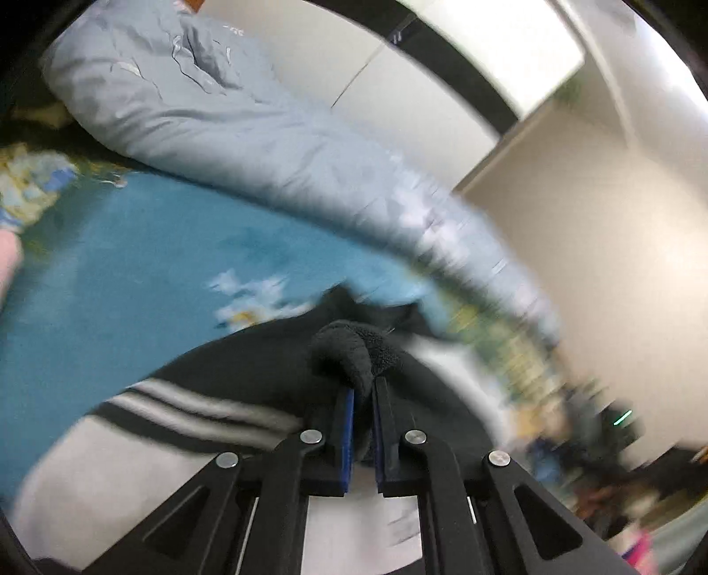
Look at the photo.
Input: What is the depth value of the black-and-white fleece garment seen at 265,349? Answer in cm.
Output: 19.5 cm, roughly.
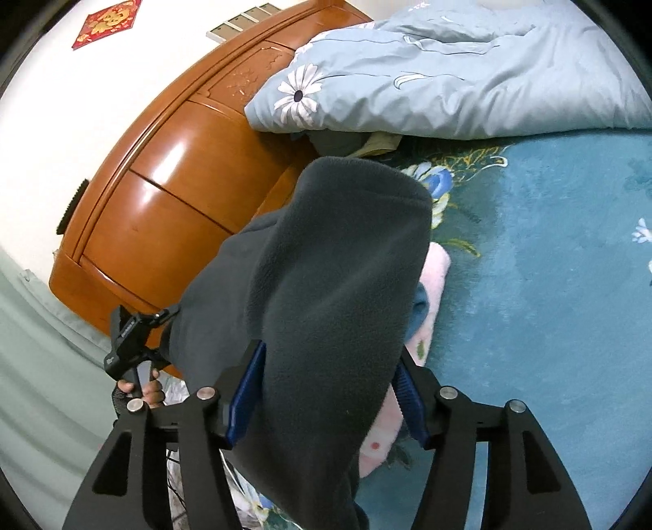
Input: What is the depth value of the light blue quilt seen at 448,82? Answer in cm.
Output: 26.3 cm, roughly.
